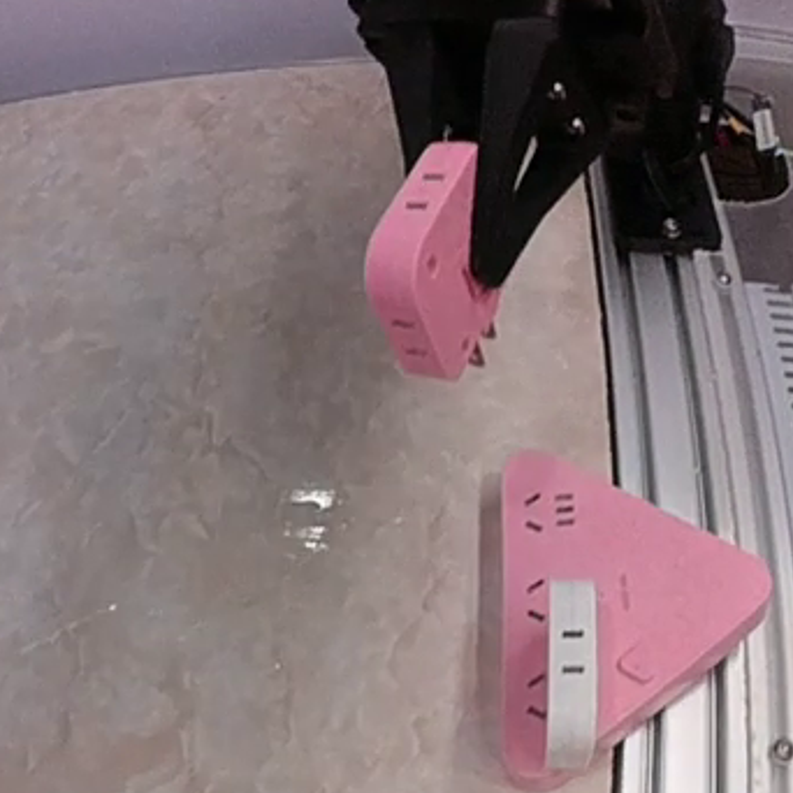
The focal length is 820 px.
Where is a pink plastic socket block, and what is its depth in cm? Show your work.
Location: (434, 307)
Opposite edges: (414, 167), (444, 376)
Size in the image = sqrt((444 - 414)^2 + (376 - 167)^2) = 211 px
Real size ≈ 6.2 cm
Depth = focal length * real size / size in the image = 820 * 6.2 / 211 = 24.1 cm
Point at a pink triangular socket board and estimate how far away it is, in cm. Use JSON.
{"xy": [680, 594], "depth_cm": 30.6}
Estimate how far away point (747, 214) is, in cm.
46.1
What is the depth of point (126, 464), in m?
0.45
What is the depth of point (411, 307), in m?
0.22
